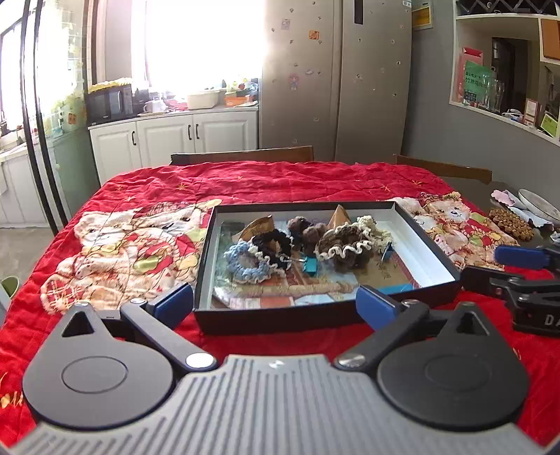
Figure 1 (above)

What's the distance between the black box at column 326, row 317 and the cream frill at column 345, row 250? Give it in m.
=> Just about 0.09 metres.
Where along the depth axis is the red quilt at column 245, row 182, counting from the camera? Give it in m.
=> The red quilt at column 245, row 182 sits about 0.57 metres away.
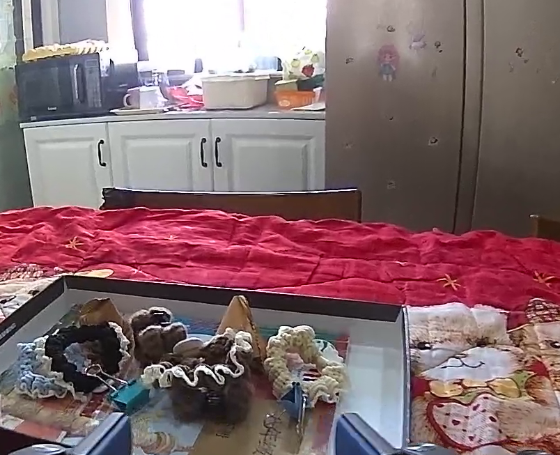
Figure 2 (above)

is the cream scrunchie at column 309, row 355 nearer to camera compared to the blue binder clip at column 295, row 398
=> nope
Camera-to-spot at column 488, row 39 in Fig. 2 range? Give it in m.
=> Roughly 1.30 metres.
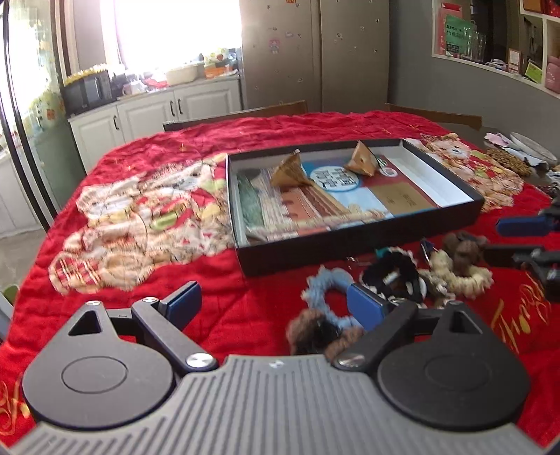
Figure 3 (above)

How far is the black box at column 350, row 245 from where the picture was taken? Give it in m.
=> Looks like 0.25 metres.
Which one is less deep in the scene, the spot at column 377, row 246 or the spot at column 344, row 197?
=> Looks like the spot at column 377, row 246.
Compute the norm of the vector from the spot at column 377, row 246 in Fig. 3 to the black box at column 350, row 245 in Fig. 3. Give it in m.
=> Around 0.04 metres, point to point.
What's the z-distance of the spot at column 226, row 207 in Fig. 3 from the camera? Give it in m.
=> Somewhere near 0.34 metres.
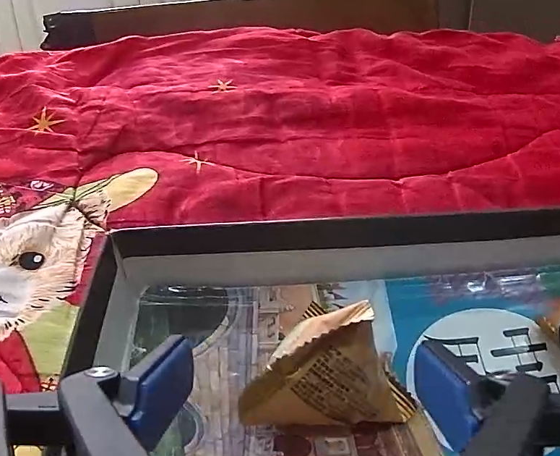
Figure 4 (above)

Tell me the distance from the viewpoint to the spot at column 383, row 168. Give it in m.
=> About 0.31 metres from the camera.
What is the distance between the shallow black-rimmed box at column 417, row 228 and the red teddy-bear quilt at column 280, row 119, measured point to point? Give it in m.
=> Somewhere around 0.16 metres.
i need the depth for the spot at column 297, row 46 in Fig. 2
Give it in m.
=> That's 2.12 metres.
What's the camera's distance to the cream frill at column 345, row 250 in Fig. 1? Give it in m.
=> 0.31 metres or so.
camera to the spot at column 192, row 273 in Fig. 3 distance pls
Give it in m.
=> Roughly 0.25 metres from the viewpoint.
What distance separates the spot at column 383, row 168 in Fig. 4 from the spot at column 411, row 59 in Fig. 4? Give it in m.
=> Straight line: 0.16 metres.
